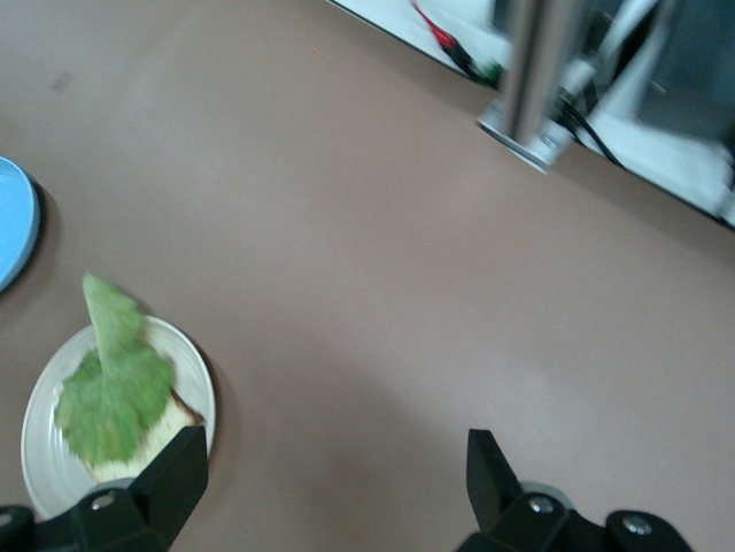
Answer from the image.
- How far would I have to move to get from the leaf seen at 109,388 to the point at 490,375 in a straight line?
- 13.8 inches
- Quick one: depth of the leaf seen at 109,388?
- 16.3 inches
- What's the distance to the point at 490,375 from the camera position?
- 15.0 inches
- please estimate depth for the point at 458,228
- 16.6 inches
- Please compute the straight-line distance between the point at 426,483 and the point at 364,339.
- 5.2 inches
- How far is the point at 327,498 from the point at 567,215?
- 13.0 inches
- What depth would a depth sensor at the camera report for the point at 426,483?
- 14.4 inches
